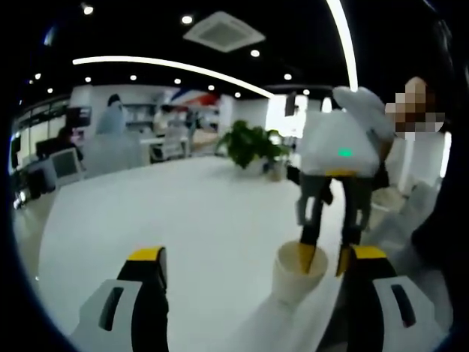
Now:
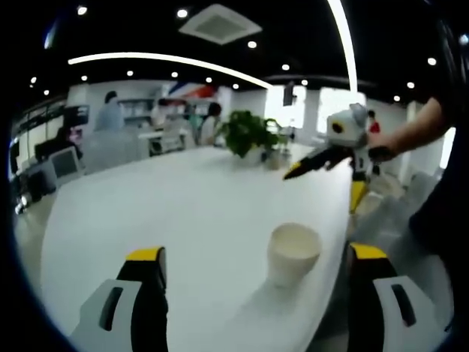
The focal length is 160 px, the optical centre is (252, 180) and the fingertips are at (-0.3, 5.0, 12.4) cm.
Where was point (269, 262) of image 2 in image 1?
[274, 277]
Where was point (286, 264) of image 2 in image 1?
[292, 282]
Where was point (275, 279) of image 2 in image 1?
[280, 295]
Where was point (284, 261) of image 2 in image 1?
[290, 280]
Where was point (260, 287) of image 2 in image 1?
[264, 301]
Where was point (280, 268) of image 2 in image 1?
[286, 285]
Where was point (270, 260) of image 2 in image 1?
[275, 275]
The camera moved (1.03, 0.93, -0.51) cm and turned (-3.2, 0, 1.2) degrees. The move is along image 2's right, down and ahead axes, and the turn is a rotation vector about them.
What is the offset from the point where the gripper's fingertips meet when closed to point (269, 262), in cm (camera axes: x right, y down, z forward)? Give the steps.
Match in image 1: (274, 277)
Lens distortion: too large to triangulate
Estimated depth: about 19.9 cm
Right of the camera: about 2.4 cm
Down from the camera: about 11.2 cm
Offset = (right, down, depth) - fingertips = (2.4, 11.2, 19.9) - (-0.3, 5.0, 12.4) = (2.7, 6.2, 7.5) cm
Is that point where the fingertips would close? no
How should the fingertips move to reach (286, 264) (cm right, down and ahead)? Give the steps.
Match in image 1: (292, 282)
Lens distortion: too large to triangulate
Estimated depth: about 17.4 cm
Right of the camera: about 4.2 cm
Down from the camera: about 10.3 cm
Offset = (right, down, depth) - fingertips = (4.2, 10.3, 17.4) - (-0.3, 5.0, 12.4) = (4.5, 5.3, 5.0) cm
Is that point where the fingertips would close? no
